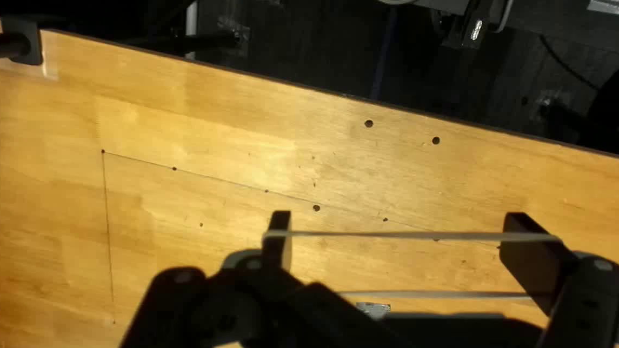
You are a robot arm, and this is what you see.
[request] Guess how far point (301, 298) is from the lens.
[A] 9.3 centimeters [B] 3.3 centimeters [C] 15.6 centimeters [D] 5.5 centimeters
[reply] A
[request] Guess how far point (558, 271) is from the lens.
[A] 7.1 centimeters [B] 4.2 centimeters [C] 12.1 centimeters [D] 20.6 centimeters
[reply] C
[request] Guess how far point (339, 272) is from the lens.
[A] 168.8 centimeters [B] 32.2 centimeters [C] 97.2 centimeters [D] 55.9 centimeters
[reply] D
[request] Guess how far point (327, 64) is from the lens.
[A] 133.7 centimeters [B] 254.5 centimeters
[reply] A
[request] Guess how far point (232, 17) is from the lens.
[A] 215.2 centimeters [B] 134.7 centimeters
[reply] B
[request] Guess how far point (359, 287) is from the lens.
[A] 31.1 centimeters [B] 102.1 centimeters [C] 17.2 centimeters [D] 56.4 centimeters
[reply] D
